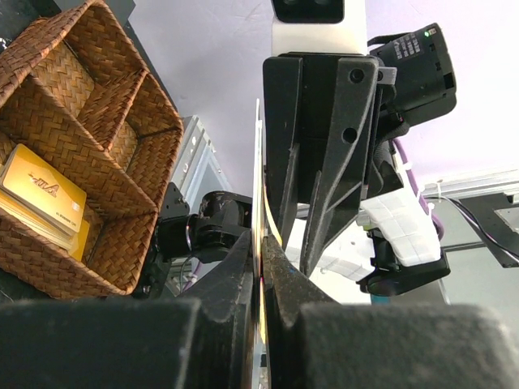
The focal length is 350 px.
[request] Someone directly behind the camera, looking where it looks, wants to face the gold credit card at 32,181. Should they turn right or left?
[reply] left
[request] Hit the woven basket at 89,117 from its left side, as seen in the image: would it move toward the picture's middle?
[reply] yes
